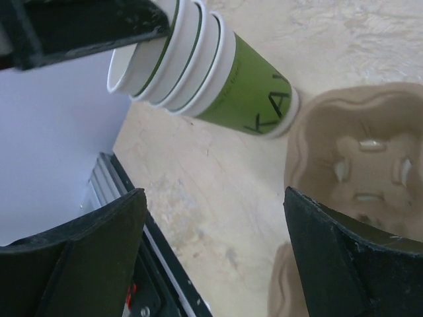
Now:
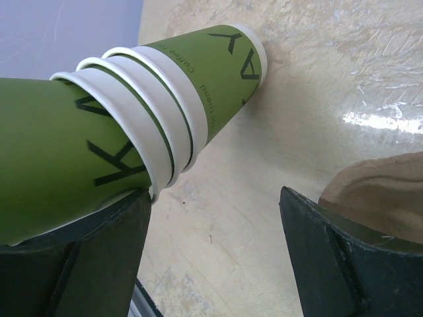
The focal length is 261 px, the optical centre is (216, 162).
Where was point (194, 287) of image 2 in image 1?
[183, 189]
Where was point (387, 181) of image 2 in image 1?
[343, 104]
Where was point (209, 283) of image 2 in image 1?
[197, 185]
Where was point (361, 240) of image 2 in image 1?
on the gripper
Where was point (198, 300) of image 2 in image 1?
[184, 198]
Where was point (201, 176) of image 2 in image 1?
hidden
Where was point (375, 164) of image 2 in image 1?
[339, 92]
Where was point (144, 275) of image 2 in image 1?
[139, 181]
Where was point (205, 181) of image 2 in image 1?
hidden
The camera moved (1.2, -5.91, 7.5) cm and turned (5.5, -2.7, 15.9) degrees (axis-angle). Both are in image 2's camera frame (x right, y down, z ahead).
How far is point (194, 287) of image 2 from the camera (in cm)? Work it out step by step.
Match in image 1: (183, 189)
Lens distortion: small
Corrected for the turn = (183, 189) rotated by (-5.5, 2.7, -15.9) degrees = (207, 221)
Disparity in y = 221 − 287 = -66 px
Pixels from centre = 221 − 162 = 59 px
Depth = (focal length × move down − pixels from centre × move ahead) ÷ disparity = (261 × (-5.91) − 59 × 7.5) ÷ (-66) = (-1542.51 − 442.5) ÷ (-66) = -1985.01 ÷ (-66) = 30.1 cm
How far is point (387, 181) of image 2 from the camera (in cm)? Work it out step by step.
Match in image 1: (343, 104)
Lens distortion: small
Corrected for the turn = (343, 104) rotated by (-5.5, 2.7, -15.9) degrees = (338, 95)
Disparity in y = 95 − 181 = -86 px
Pixels from centre = 95 − 162 = -67 px
Depth = (focal length × move down − pixels from centre × move ahead) ÷ disparity = (261 × (-5.91) − (-67) × 7.5) ÷ (-86) = (-1542.51 − (-502.5)) ÷ (-86) = -1040.01 ÷ (-86) = 12.1 cm
